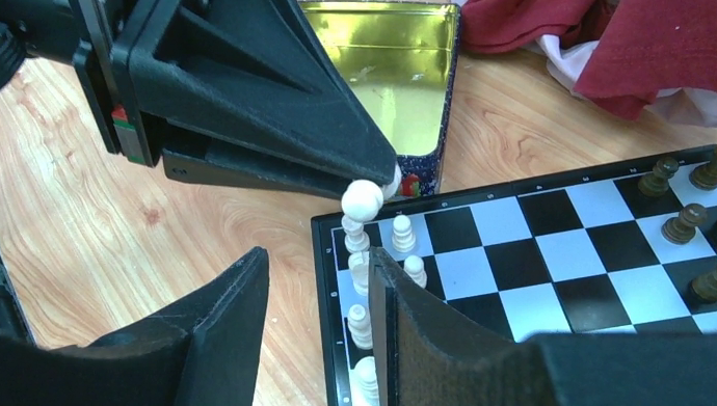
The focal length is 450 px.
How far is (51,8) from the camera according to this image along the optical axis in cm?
13.1

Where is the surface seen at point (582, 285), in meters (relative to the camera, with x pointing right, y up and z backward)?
(0.132, -0.049, -0.270)

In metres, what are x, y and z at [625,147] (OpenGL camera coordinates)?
(0.197, 0.041, -0.340)

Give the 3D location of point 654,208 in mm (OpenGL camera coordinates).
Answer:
(188, -3, -292)

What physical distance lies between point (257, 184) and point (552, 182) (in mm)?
227

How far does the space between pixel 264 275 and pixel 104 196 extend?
1.012ft

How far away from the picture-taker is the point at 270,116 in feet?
0.443

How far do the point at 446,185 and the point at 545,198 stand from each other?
69mm

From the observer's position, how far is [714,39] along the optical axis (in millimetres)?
203

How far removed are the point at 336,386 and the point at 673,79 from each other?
23.5cm

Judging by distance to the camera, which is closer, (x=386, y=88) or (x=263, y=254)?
(x=263, y=254)

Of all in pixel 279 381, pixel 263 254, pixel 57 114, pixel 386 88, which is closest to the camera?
pixel 263 254

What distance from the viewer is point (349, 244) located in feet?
0.962

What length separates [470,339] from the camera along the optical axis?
75mm

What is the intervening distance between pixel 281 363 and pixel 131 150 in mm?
179

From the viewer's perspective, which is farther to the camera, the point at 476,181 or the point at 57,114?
the point at 57,114

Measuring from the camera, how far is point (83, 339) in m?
0.303

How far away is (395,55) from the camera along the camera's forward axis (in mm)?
415

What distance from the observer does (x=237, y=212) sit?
1.142ft

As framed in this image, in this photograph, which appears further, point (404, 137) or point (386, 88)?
point (386, 88)

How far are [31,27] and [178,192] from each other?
24.1 centimetres

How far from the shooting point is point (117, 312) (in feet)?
1.025

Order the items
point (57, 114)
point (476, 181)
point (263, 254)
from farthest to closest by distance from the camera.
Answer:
point (57, 114)
point (476, 181)
point (263, 254)
